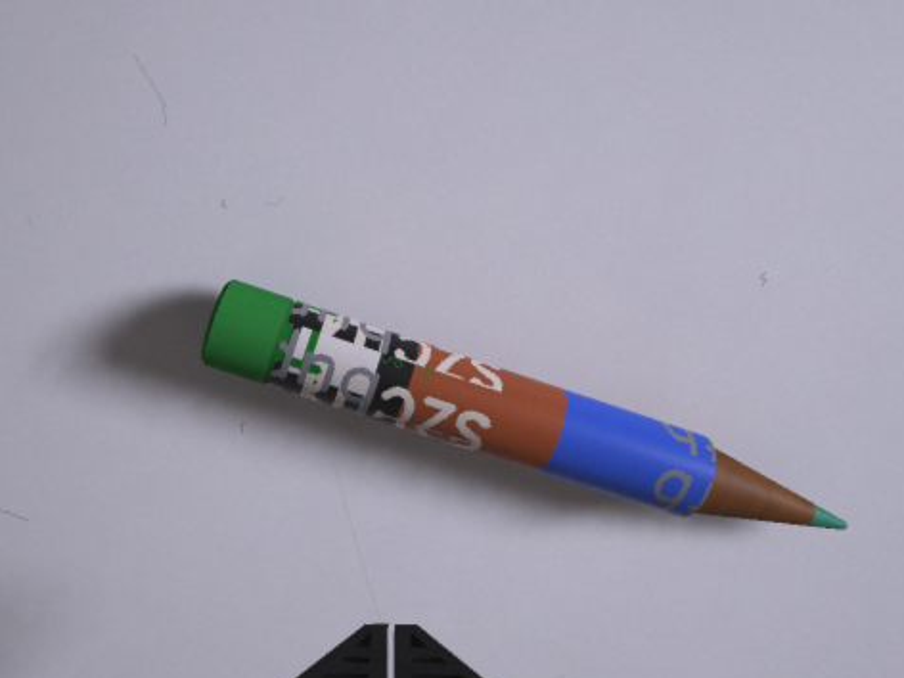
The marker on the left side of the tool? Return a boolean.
False
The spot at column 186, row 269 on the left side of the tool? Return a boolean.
True
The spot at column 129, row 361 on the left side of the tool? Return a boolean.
True
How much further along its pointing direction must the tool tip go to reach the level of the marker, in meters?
0.033
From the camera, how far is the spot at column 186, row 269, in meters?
0.168
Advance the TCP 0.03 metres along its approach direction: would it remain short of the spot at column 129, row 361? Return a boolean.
True
